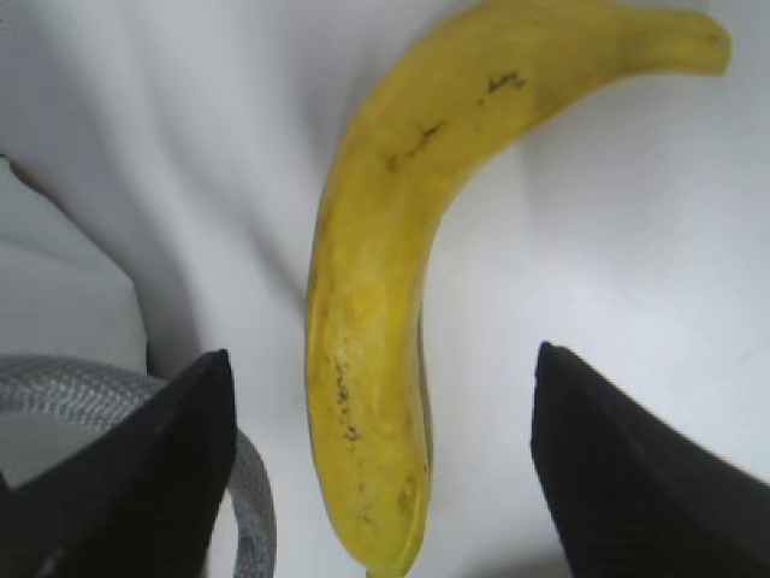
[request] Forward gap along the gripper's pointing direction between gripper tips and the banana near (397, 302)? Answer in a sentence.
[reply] The gripper's remaining advance to be level with the banana near (397, 302) is 0.044 m.
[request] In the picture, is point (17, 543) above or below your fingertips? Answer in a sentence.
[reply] In the picture, point (17, 543) is below the fingertips.
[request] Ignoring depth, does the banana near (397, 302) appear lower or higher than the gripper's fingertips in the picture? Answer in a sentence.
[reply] In the picture, the banana near (397, 302) appears higher than the gripper's fingertips.
